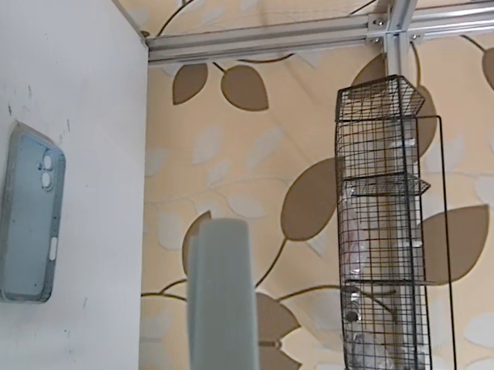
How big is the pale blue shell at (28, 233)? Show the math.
Physical size ≈ 15.5 cm
Edges: (20, 302), (40, 134)
Apparent size = sqrt((40 - 20)^2 + (302 - 134)^2) = 169 px
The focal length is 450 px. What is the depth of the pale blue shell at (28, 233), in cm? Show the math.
Depth = focal length * physical size / apparent size = 450 * 15.5 / 169 = 41.3 cm
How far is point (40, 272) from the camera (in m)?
0.45
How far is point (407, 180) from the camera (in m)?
0.64
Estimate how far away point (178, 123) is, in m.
0.81
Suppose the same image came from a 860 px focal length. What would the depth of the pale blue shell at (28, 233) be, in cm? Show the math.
Depth = focal length * physical size / apparent size = 860 * 15.5 / 169 = 78.9 cm
